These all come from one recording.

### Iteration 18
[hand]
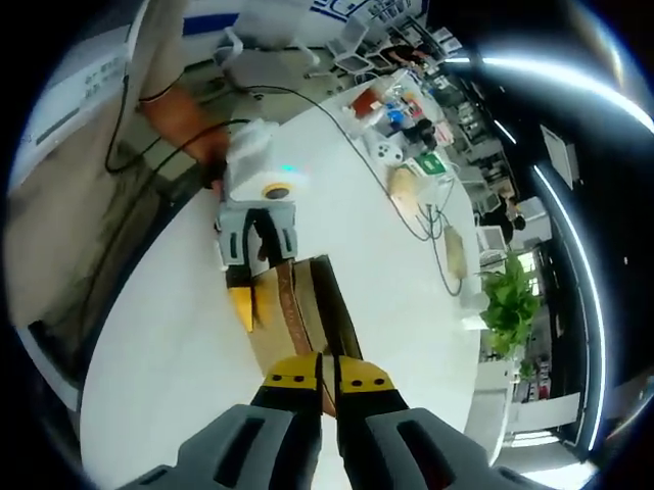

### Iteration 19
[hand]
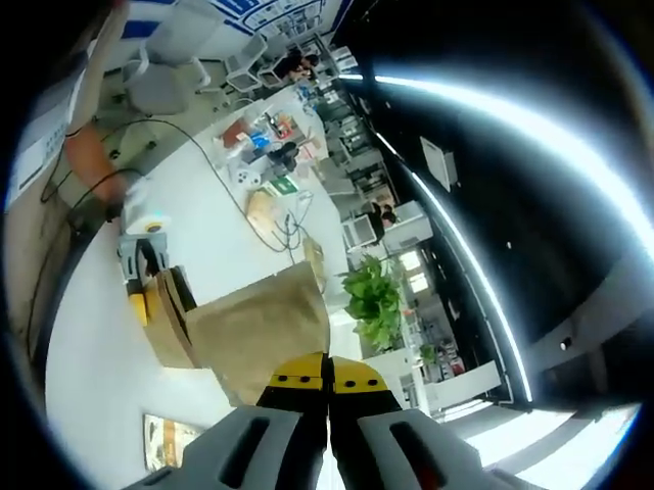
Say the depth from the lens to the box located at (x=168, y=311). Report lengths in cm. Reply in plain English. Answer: Depth: 19.1 centimetres.
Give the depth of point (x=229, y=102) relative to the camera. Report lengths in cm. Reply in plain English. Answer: Looks like 212.6 centimetres.
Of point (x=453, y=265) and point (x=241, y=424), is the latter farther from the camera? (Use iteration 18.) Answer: No.
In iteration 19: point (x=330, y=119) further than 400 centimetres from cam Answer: Yes.
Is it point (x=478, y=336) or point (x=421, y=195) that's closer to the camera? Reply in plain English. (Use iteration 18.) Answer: Point (x=421, y=195) sits closer.
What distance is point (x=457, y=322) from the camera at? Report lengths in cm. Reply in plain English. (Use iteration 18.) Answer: Looks like 68.2 centimetres.
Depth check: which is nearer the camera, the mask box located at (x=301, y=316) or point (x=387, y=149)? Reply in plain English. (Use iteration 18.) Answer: The mask box located at (x=301, y=316).
